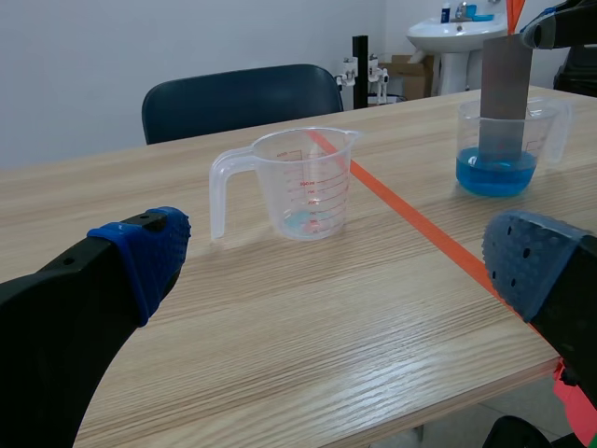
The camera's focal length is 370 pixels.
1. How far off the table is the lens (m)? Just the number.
0.193
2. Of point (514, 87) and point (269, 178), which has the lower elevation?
point (269, 178)
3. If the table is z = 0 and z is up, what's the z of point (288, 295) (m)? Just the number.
0.000
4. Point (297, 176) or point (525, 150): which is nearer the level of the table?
point (525, 150)
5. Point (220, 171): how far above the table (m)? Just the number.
0.069
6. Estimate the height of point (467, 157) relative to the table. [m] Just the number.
0.038
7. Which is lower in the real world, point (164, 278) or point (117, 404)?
point (117, 404)
